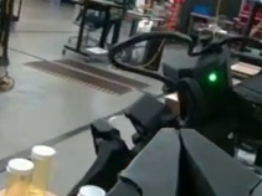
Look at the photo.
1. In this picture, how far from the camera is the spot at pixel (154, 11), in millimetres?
5521mm.
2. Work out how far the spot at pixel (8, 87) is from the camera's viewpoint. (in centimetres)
400.1cm.
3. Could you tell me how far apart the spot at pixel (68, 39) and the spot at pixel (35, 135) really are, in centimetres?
334.9cm.
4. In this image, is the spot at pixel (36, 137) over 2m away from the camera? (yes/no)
Yes.
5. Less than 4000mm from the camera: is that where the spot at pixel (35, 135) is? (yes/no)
Yes.
